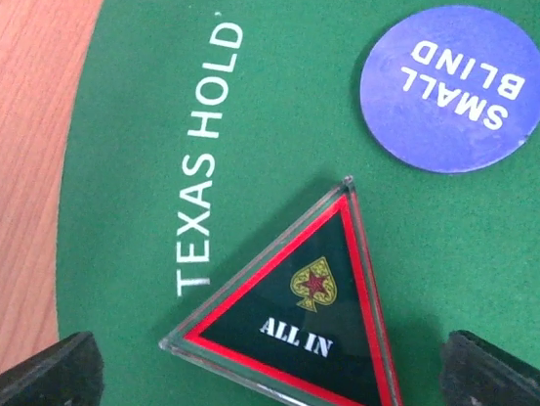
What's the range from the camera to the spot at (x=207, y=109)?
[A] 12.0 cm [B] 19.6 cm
[A] 12.0 cm
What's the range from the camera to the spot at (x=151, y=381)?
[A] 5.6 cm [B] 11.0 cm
[B] 11.0 cm
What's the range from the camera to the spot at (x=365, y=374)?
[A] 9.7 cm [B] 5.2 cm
[A] 9.7 cm
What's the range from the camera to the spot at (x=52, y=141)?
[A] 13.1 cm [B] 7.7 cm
[A] 13.1 cm
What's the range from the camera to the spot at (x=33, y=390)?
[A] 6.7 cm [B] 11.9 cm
[A] 6.7 cm
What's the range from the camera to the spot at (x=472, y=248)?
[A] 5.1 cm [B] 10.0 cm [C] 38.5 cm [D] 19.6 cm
[B] 10.0 cm
